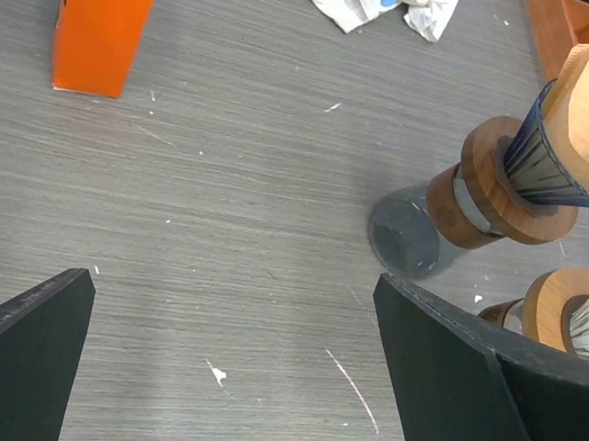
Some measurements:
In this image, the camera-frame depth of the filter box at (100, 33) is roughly 0.333 meters.
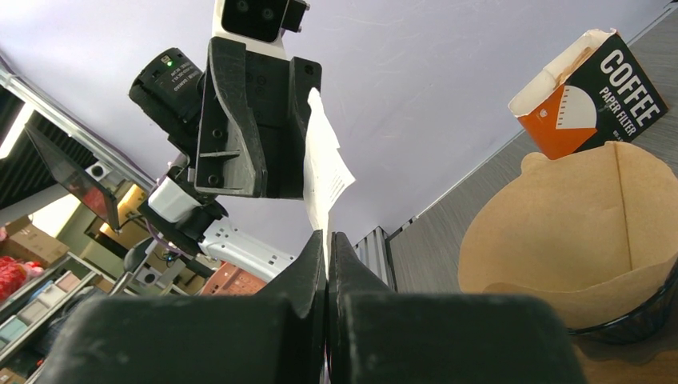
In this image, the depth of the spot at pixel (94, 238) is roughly 2.982 meters.
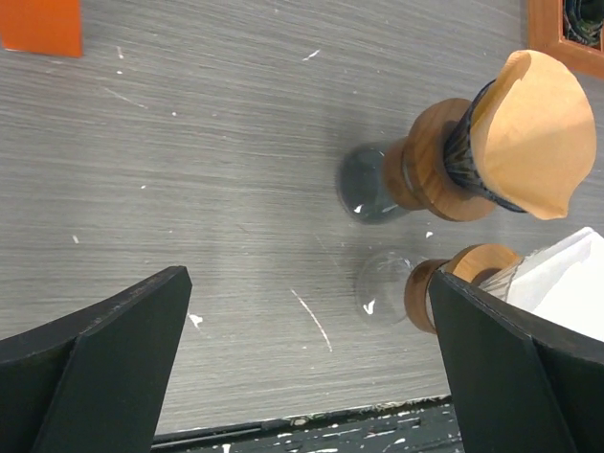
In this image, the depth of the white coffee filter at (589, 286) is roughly 0.253 meters.
